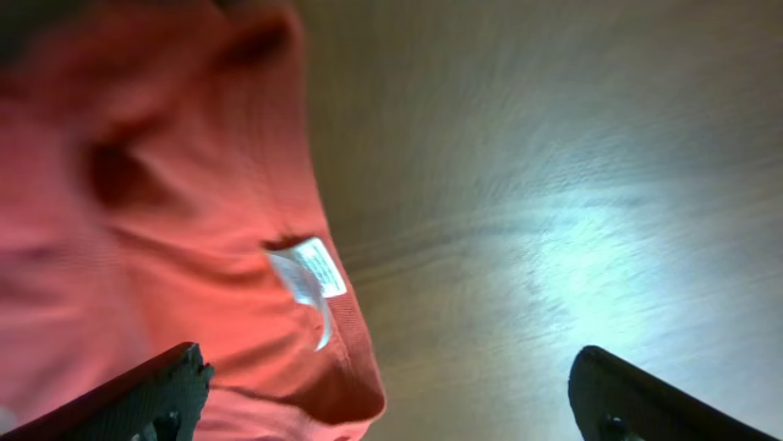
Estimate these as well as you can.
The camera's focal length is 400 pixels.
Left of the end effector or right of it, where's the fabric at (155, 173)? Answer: left
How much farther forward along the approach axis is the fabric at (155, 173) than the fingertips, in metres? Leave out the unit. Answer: 0.105
